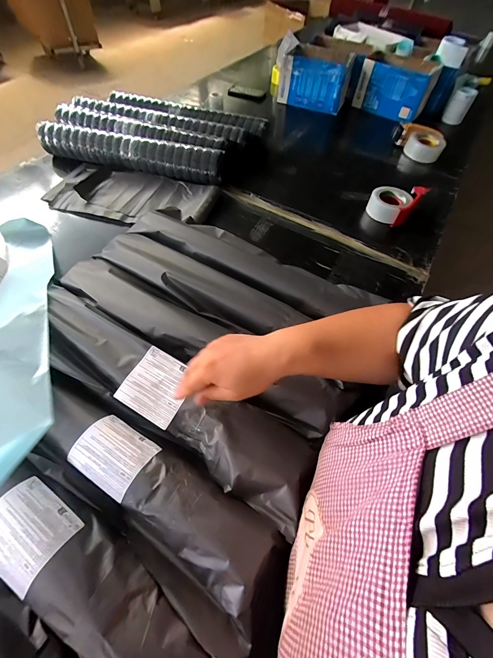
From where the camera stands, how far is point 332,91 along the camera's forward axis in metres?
1.216

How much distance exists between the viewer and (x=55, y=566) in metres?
0.318

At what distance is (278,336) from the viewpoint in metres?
0.350

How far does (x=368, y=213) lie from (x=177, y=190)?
1.910ft

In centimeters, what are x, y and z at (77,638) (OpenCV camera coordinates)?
(-17.5, 32.1, 29.3)

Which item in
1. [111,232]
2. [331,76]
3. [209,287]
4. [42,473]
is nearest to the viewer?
[42,473]

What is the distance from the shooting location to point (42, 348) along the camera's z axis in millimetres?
452

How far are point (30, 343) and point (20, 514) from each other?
9.41 inches

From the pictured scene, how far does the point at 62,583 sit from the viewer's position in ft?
1.019

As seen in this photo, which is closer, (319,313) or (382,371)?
(382,371)

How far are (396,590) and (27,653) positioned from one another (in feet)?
1.303

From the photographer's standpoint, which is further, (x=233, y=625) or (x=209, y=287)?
(x=209, y=287)

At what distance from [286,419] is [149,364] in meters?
0.243

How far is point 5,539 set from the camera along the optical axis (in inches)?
13.01

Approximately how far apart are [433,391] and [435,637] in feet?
0.532

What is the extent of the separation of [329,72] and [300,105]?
157 mm

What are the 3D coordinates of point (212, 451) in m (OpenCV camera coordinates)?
(-0.049, 0.177, 0.410)

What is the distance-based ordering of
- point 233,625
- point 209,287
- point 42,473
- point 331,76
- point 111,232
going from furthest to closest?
1. point 331,76
2. point 111,232
3. point 209,287
4. point 42,473
5. point 233,625

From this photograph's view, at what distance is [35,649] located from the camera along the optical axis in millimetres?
310

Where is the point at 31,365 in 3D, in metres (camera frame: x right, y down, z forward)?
(-0.322, 0.055, 0.423)

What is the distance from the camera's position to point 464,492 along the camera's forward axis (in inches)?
7.28

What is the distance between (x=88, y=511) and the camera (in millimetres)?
373

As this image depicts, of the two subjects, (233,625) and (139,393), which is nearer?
(233,625)
